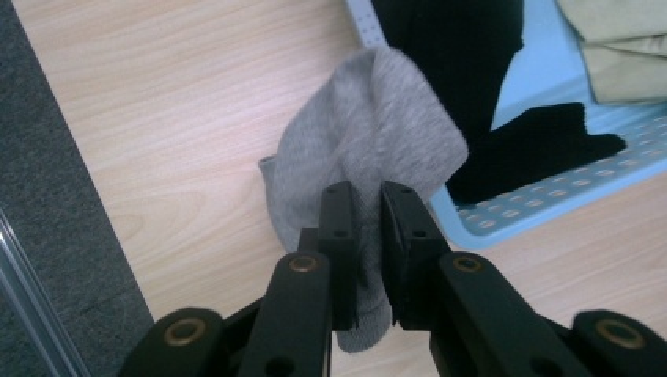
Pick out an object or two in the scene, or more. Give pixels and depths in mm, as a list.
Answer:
- black sock (472, 71): 245 mm
- grey sock (378, 142): 108 mm
- blue basket (512, 219): 187 mm

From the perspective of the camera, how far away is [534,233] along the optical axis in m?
0.269

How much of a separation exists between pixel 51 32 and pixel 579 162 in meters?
0.365

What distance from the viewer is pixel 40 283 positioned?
912 mm

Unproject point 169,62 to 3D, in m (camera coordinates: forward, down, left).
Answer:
(0.240, -0.090, 0.116)

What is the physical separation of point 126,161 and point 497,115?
275 millimetres

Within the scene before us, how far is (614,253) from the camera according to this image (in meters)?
0.275

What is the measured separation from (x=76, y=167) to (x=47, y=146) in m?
0.083

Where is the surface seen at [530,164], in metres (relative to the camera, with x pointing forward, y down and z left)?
(0.232, -0.017, -0.135)

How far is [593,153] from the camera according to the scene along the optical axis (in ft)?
0.714

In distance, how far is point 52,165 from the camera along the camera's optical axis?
2.876 ft

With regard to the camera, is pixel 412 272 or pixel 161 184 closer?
pixel 412 272

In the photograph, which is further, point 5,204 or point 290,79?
point 5,204

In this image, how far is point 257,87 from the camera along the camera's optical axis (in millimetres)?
245

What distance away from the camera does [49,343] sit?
0.937m

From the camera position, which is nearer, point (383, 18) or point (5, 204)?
point (383, 18)

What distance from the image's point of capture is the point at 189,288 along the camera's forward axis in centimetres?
25.6

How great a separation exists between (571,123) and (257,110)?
0.230m
